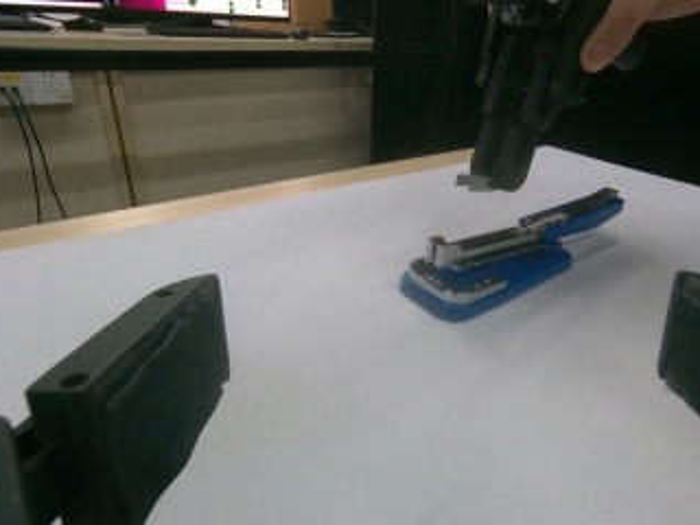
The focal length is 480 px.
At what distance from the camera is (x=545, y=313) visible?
0.289m

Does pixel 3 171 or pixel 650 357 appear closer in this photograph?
pixel 650 357

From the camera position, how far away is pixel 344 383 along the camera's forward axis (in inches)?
9.28

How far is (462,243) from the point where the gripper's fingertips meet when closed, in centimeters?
19.7

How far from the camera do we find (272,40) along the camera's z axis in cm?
119.9

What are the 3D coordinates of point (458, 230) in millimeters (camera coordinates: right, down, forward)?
(93, -27, 400)

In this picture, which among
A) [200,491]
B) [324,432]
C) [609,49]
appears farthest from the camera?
[609,49]

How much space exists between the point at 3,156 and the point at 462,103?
1065 mm

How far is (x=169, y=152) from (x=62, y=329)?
1.152 metres

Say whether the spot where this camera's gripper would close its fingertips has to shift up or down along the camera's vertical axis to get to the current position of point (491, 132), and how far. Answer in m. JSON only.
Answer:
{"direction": "up", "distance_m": 0.090}

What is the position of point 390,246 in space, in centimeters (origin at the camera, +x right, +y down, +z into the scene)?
(3.3, -1.3, 37.2)

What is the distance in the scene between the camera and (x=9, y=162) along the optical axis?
1.160 meters

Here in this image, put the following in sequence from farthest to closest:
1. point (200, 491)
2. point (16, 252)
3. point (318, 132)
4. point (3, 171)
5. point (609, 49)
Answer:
point (318, 132) > point (3, 171) > point (16, 252) > point (609, 49) > point (200, 491)

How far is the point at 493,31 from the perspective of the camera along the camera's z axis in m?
0.278

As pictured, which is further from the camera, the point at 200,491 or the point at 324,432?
the point at 324,432

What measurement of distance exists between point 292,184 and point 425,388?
351mm

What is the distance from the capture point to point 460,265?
28.9 cm

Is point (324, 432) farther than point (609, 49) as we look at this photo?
No

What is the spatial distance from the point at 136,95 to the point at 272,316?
1.146 meters

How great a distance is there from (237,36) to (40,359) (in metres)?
1.133

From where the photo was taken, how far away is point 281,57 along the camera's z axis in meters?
1.222

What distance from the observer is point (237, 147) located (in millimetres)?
1421

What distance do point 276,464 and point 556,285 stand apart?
8.82 inches

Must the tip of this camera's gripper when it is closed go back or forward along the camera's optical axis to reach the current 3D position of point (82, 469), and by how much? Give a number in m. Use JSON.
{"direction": "back", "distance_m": 0.051}

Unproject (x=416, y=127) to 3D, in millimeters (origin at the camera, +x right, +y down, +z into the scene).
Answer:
(178, -355, 1243)

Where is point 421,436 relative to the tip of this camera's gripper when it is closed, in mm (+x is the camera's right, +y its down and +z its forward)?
(11, 68, 93)

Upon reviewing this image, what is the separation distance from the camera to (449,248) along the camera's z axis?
285 millimetres
